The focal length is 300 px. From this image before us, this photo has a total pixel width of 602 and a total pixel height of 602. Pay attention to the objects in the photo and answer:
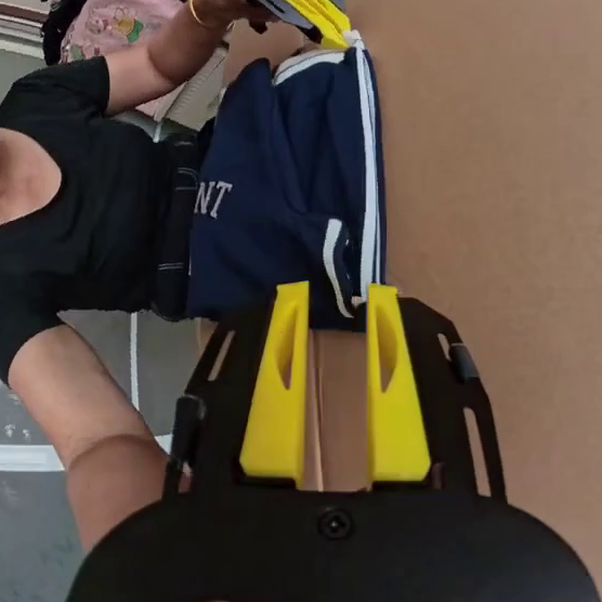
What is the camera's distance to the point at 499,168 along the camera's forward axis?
0.167 metres

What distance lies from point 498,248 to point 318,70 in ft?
0.751

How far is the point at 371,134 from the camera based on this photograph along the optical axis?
206 mm

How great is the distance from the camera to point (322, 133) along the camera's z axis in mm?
232

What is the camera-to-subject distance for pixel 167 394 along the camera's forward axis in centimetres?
148.0

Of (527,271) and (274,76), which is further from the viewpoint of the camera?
(274,76)

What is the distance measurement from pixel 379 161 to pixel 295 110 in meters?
0.106

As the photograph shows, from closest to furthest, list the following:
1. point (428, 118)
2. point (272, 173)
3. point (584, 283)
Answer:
point (584, 283), point (428, 118), point (272, 173)

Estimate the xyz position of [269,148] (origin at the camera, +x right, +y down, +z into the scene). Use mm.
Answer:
(-31, -136, 254)

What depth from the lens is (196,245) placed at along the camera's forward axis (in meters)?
0.335

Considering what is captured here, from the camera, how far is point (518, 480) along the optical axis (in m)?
0.138

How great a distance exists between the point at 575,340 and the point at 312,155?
23.5cm

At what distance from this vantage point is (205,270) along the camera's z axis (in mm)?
324

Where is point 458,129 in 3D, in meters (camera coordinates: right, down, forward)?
(0.118, -0.131, 0.189)

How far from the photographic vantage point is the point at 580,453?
114mm

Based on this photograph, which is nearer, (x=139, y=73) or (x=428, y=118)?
(x=428, y=118)

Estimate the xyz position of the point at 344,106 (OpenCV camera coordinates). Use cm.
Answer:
(3.2, -15.7, 21.4)

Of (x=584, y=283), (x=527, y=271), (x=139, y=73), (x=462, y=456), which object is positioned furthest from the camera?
(x=139, y=73)

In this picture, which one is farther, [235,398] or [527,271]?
[527,271]

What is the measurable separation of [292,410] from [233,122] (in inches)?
13.20

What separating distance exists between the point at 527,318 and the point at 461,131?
0.147 m

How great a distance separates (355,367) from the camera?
243mm

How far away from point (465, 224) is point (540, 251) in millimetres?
56
